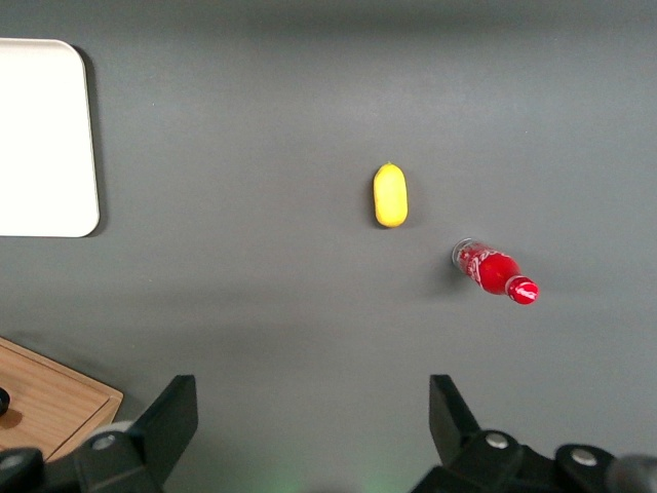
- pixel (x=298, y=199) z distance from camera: 22.4 inches.
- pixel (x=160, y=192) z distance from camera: 22.2 inches.
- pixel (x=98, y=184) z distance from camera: 22.0 inches.
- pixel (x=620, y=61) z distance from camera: 21.4 inches.
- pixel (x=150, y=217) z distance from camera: 22.4 inches.
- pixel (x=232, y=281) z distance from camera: 23.3 inches.
